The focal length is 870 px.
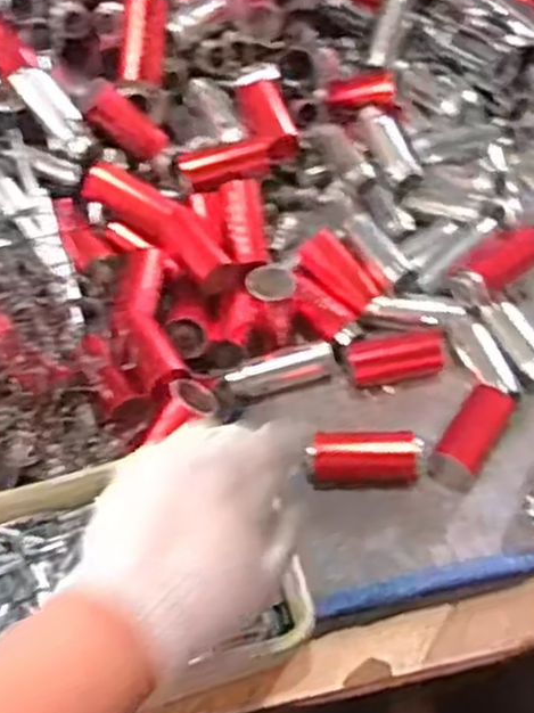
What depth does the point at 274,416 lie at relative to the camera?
1.867ft

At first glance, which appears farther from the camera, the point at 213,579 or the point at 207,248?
the point at 207,248

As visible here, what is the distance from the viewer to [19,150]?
623 millimetres

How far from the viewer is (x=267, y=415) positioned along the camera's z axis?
568mm

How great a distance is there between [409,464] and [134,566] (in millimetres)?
215

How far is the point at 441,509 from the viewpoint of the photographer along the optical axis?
51.9cm

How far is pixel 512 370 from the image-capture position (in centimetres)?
55.8

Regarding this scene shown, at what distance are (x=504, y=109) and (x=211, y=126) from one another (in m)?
0.239

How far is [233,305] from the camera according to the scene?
0.600 m

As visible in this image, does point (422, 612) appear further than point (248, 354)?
No

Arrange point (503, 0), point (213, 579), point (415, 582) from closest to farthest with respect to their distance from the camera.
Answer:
point (213, 579)
point (415, 582)
point (503, 0)

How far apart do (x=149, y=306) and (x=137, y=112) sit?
159 mm

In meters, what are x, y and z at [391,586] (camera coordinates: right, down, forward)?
(0.069, 0.128, 0.479)

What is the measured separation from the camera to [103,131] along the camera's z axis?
0.627 meters

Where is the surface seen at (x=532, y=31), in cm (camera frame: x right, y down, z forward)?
(21.6, -26.4, 69.5)

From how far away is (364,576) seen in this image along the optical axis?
48.7 cm

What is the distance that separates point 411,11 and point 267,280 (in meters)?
0.327

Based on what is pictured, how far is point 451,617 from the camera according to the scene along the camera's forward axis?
1.579ft

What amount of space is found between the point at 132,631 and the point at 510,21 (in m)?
0.588

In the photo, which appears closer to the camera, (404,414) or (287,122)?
(404,414)

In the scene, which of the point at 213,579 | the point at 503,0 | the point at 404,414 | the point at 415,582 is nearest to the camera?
the point at 213,579

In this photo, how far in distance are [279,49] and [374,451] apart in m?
0.351

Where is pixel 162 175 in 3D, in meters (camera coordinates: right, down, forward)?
(-0.077, -0.133, 0.643)
